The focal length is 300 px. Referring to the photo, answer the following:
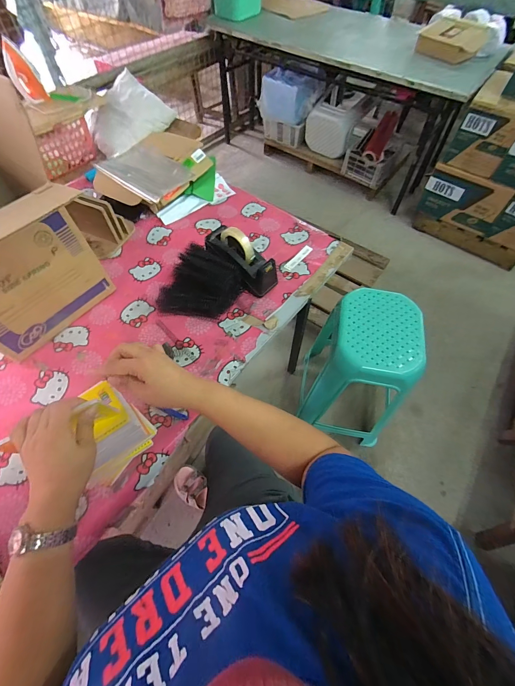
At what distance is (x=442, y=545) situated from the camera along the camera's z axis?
7.65 inches

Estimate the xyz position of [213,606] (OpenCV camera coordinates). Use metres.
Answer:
(-0.037, 0.219, 0.243)

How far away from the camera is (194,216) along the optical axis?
96.1cm

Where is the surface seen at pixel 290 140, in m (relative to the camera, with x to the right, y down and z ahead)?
(0.237, -1.429, 2.141)

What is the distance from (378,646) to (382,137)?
8.056 ft

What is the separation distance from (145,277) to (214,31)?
2082 millimetres

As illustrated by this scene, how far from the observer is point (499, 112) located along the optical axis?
1295 mm

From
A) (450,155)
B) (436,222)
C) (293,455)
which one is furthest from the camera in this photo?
(436,222)

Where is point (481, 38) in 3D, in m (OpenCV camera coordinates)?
(1.100, -1.490, 1.468)

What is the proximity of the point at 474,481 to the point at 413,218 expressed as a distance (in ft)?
5.237

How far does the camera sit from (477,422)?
4.314 feet

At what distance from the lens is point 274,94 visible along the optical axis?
6.400 ft

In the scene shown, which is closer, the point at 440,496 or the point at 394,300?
the point at 394,300

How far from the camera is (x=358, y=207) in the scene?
2.048 metres

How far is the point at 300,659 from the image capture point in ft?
0.560

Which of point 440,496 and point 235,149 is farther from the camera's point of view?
point 235,149

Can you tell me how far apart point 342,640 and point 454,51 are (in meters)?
2.315

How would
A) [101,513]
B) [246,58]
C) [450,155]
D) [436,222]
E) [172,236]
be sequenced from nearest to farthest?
[101,513] < [172,236] < [450,155] < [436,222] < [246,58]

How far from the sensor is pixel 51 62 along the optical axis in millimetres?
1536

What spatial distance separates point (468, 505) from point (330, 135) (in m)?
2.240

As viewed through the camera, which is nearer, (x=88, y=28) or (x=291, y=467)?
(x=291, y=467)

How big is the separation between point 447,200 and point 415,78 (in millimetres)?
602

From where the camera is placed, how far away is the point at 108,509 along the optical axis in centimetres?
55.2
